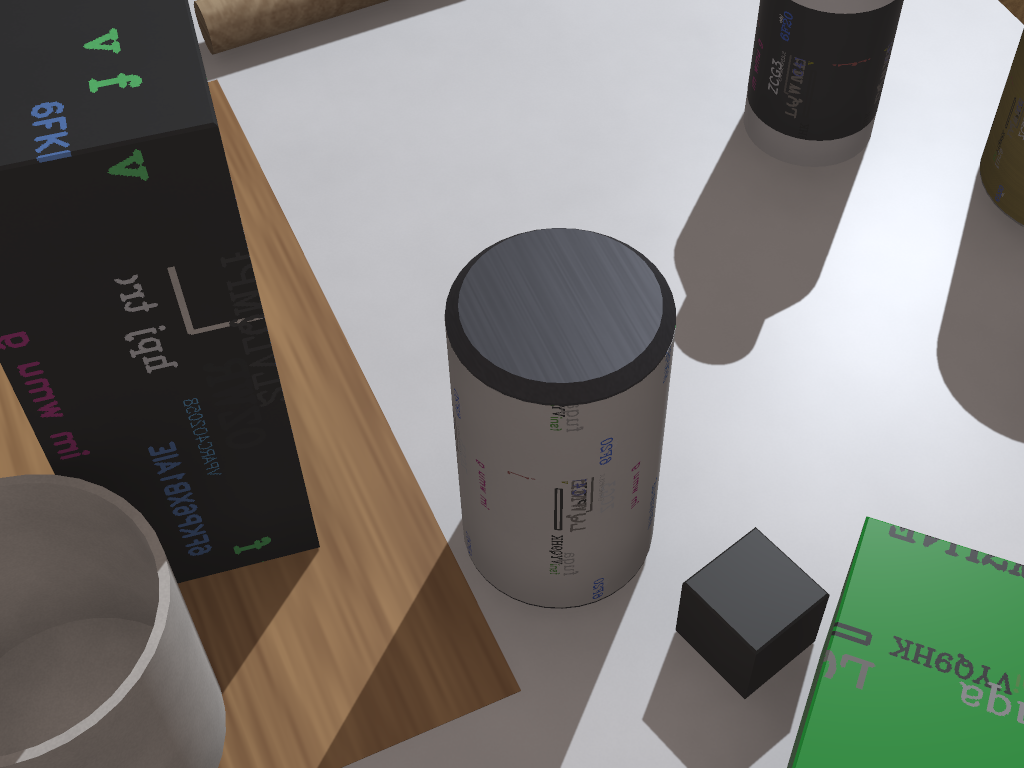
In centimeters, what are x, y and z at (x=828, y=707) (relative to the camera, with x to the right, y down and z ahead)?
(8.1, 8.2, 36.1)

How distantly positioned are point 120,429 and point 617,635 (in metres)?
0.175

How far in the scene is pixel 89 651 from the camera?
46.7 cm

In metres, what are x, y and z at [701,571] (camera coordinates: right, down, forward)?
(0.060, 0.059, 0.449)

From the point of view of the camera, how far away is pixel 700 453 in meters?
0.516

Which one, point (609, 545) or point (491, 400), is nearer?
point (491, 400)

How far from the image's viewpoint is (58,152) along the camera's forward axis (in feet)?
1.098

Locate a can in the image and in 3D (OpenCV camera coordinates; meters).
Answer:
[559,411], at (0.013, 0.008, 0.387)

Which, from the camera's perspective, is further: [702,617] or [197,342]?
[702,617]

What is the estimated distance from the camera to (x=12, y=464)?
51.9 centimetres

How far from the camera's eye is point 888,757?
353 mm

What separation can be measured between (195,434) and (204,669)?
7.1 centimetres

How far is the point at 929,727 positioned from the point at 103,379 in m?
0.240

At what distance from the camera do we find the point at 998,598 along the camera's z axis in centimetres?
37.9

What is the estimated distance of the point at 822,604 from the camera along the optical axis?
44.5 cm

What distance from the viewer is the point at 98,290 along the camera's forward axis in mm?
371

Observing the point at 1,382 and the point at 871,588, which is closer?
the point at 871,588

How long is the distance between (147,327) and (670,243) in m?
0.258
